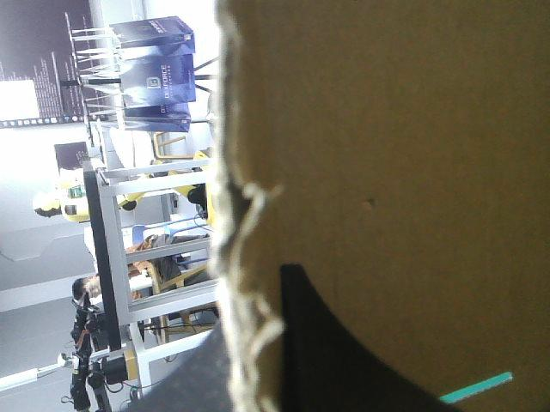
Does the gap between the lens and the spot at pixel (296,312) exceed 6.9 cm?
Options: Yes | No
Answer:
Yes
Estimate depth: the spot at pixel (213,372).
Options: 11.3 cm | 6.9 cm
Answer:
6.9 cm
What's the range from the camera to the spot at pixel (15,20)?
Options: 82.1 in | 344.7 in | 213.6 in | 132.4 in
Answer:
132.4 in
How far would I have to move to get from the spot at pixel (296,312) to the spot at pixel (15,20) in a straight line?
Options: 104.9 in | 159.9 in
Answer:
159.9 in
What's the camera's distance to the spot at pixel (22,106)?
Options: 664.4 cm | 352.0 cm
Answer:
352.0 cm
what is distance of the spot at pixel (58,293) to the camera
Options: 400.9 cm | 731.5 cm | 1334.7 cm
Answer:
400.9 cm
